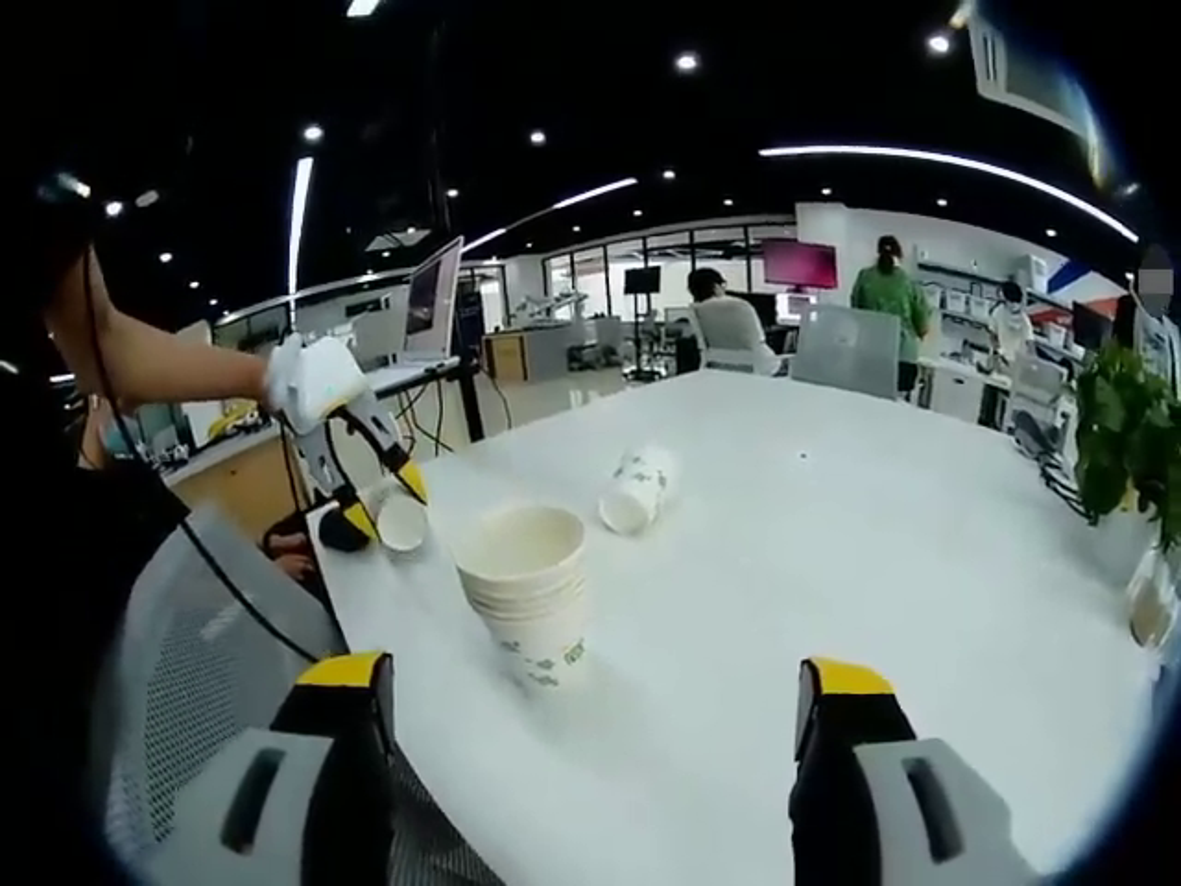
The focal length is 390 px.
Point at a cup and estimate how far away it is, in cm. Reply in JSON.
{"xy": [637, 493], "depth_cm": 37.1}
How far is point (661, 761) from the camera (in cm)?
17.2
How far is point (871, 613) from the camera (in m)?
0.24
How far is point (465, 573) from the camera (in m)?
0.18
